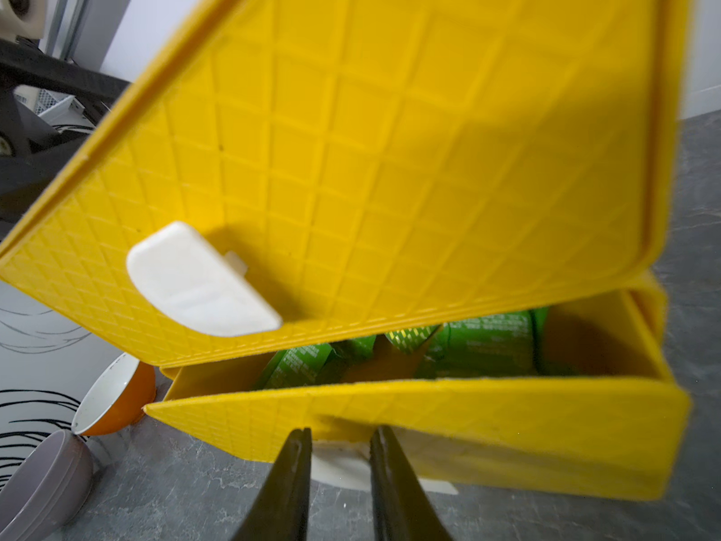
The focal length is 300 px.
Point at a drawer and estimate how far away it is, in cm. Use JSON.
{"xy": [422, 156], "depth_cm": 5.1}
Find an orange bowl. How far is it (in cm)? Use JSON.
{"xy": [133, 384], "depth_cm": 39.9}
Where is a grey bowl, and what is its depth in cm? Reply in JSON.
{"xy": [43, 494], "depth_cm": 33.1}
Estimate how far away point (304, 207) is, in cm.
6.3
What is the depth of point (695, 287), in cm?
17.8
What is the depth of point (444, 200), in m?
0.056
